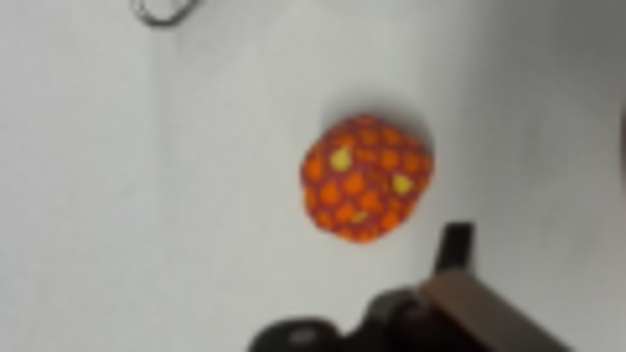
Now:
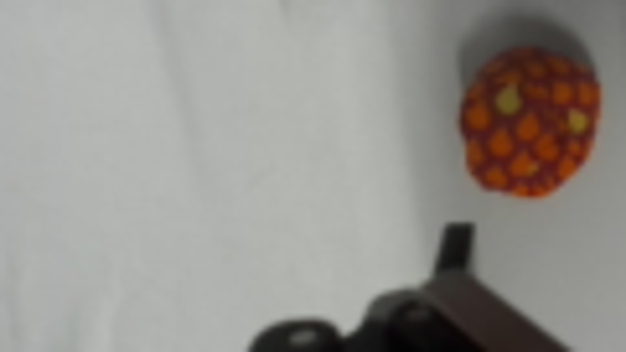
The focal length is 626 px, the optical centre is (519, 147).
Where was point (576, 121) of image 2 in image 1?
[401, 184]
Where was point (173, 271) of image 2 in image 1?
[38, 264]
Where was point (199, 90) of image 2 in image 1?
[88, 110]
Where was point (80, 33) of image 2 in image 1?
out of view
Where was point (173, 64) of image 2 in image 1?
[69, 85]
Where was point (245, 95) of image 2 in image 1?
[129, 121]
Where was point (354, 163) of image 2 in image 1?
[217, 191]
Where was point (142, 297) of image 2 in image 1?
[4, 284]
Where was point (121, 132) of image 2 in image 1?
[11, 135]
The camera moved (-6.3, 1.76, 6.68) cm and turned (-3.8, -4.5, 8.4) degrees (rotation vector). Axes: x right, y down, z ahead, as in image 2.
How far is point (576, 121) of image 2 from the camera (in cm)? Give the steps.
Same point in image 1: (401, 184)
Lens distortion: small
With the camera's turn undone = (401, 184) rotated by (3.8, 4.5, -8.4) degrees = (455, 155)
Shift in x = 455 - 576 = -121 px
Pixels from centre = 455 - 519 = -64 px
Depth = (focal length × move right - pixels from centre × move ahead) / shift = (626 × (-6.3) - (-64) × 6.68) / (-121) = (-3943.8 - (-427.52)) / (-121) = -3516.28 / (-121) = 29.1 cm
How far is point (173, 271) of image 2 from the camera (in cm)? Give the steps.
Same point in image 1: (38, 264)
Lens distortion: small
With the camera's turn undone = (38, 264) rotated by (3.8, 4.5, -8.4) degrees = (135, 277)
Shift in x = 135 - 173 = -38 px
Pixels from centre = 135 - 519 = -384 px
Depth = (focal length × move right - pixels from centre × move ahead) / shift = (626 × (-6.3) - (-384) × 6.68) / (-38) = (-3943.8 - (-2565.12)) / (-38) = -1378.68 / (-38) = 36.3 cm
